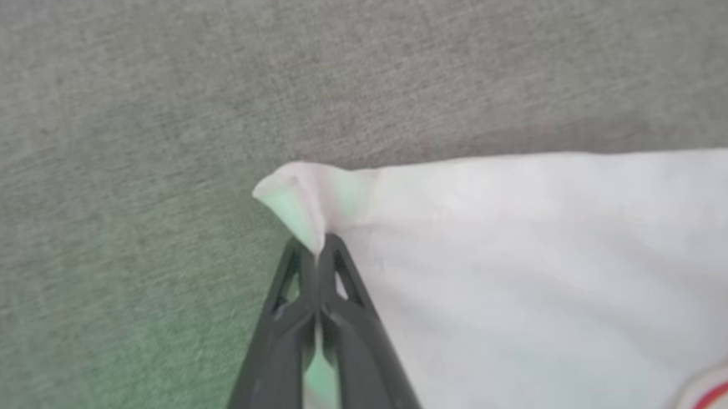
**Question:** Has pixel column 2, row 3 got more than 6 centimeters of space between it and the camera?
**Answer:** Yep

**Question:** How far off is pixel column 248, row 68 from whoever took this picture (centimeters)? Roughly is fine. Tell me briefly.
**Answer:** From where the picture was taken, pixel column 248, row 68 is about 12 centimeters away.

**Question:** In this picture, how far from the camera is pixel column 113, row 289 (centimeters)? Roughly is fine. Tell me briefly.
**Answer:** Pixel column 113, row 289 sits 11 centimeters from the camera.

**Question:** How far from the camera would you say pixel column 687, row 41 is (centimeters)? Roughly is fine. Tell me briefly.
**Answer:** In camera coordinates, pixel column 687, row 41 has a depth of 16 centimeters.

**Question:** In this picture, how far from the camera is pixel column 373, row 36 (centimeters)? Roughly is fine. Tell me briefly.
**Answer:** Pixel column 373, row 36 appears at a camera distance of 13 centimeters.

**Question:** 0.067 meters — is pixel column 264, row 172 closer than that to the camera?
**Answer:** Nope

